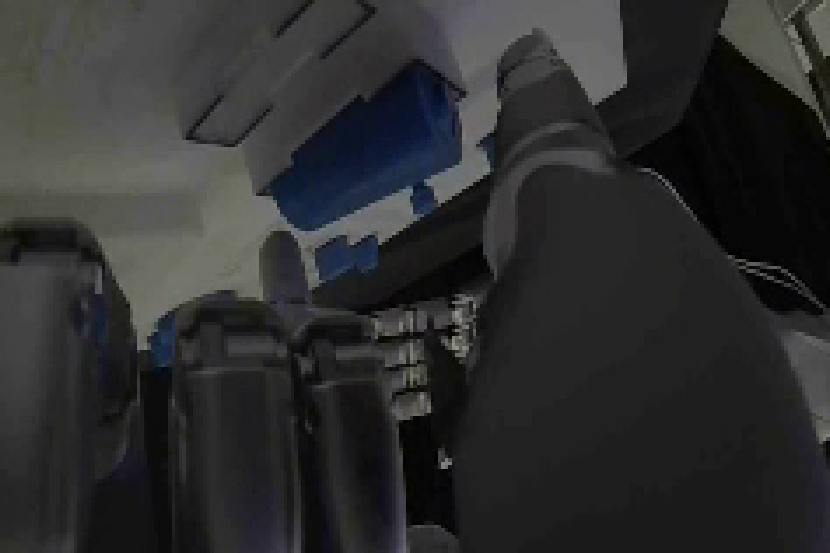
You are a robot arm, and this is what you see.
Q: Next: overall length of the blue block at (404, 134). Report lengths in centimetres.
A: 5.9 centimetres
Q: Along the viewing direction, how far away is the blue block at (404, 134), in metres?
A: 0.124 metres
